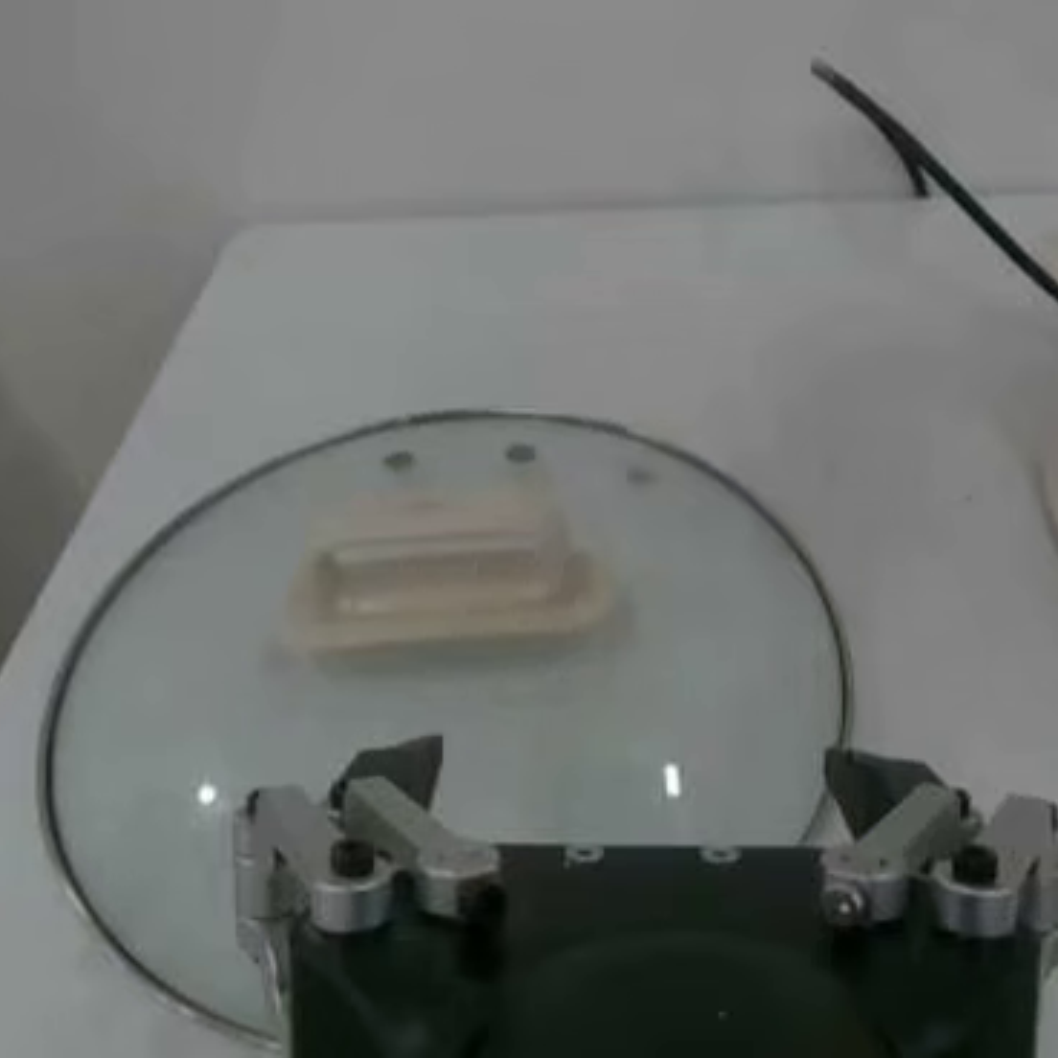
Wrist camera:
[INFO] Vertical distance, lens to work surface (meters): 0.28
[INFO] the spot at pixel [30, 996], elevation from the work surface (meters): 0.00
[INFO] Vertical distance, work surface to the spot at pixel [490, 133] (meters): 0.05
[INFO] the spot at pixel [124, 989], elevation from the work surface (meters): 0.00
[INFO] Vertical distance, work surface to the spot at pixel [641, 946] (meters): 0.16
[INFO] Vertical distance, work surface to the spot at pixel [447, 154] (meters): 0.04
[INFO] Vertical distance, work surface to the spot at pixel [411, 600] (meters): 0.04
